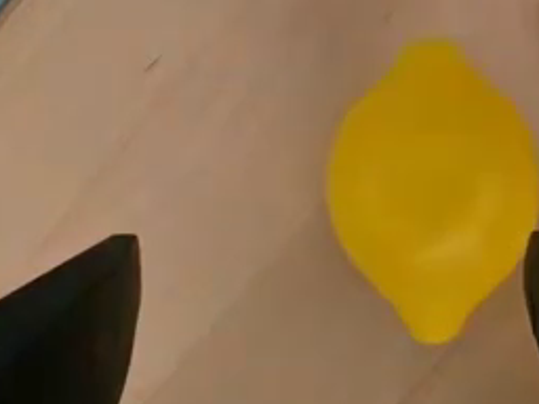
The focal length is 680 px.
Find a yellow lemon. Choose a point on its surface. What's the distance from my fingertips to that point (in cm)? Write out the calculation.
Where the fingertips would meet: at (316, 264), depth ≈ 11.0 cm
Yellow lemon: at (430, 173), depth ≈ 12.8 cm
Forward = object depth - fingertip depth = 12.8 - 11.0 = 1.8 cm
Right of the fingertips ≈ 2.3 cm
Down from the fingertips ≈ -1.4 cm
Distance = √(forward² + right² + down²) = √(1.8² + 2.3² + (-1.4)²) = 3.2 cm
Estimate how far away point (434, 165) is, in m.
0.128
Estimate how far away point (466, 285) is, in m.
0.131
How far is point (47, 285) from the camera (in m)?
0.083
